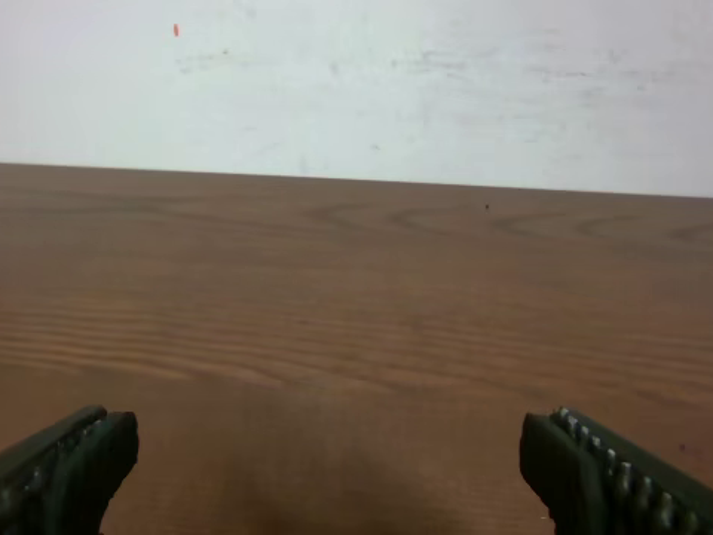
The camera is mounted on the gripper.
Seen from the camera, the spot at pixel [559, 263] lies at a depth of 477 millimetres.
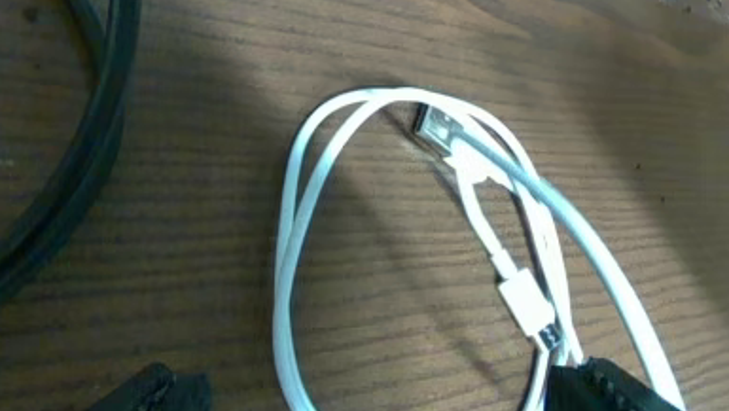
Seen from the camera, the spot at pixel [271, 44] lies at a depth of 153 millimetres.
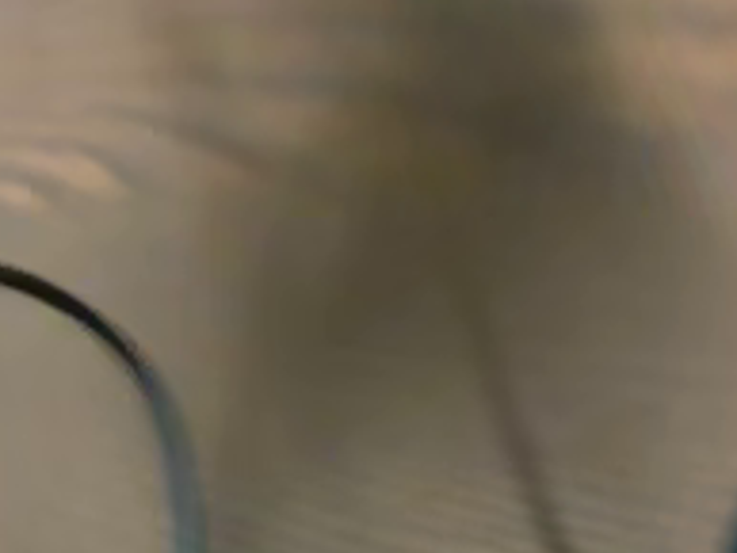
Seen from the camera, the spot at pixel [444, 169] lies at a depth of 252 millimetres.
